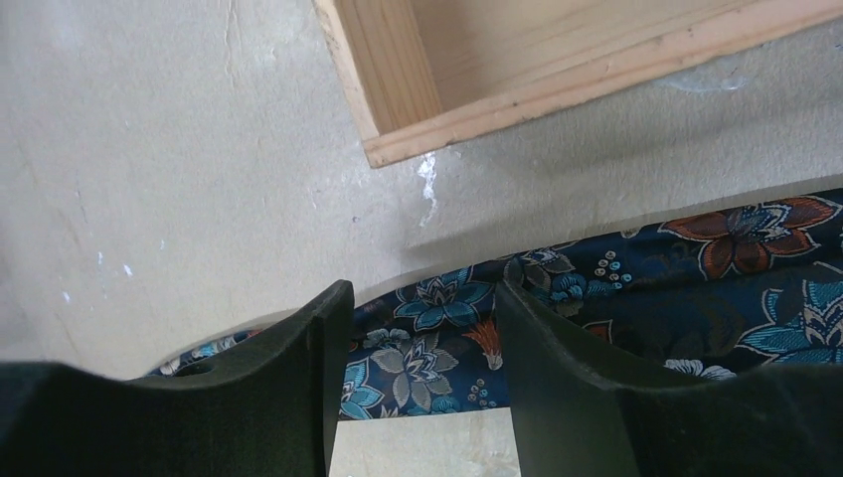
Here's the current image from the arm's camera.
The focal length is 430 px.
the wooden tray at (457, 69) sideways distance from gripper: Right by 1.0cm
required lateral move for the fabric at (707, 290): Right
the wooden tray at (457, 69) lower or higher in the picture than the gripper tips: Higher
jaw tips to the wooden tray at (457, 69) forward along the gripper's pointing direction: 4.4cm
